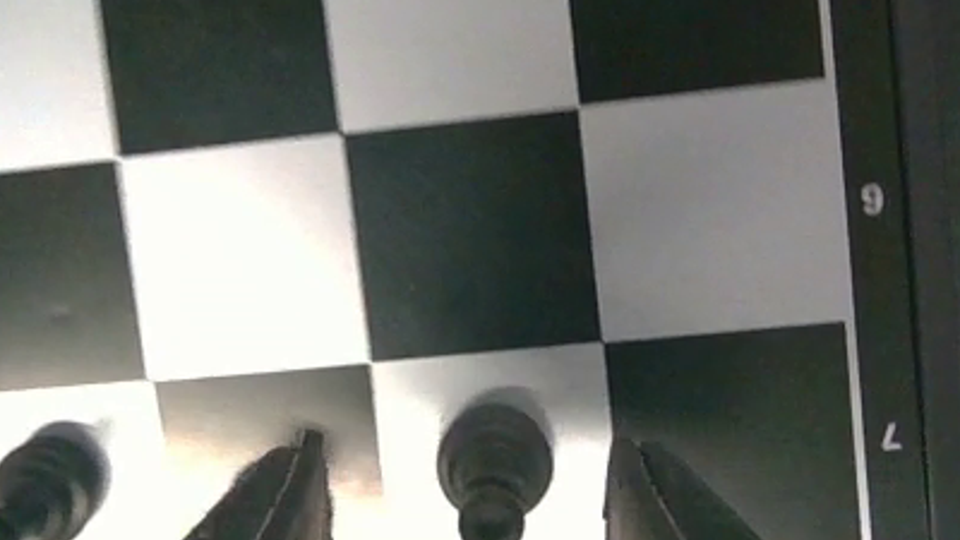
**Question:** Give the depth of the pawns relative to the camera.
Options: 182 mm | 124 mm
**Answer:** 124 mm

**Question:** If I'm looking through this camera, how far away is the standing black pawn?
Options: 118 mm | 204 mm | 69 mm | 40 mm
**Answer:** 118 mm

**Question:** open gripper how much for the standing black pawn?
**Answer:** 15 mm

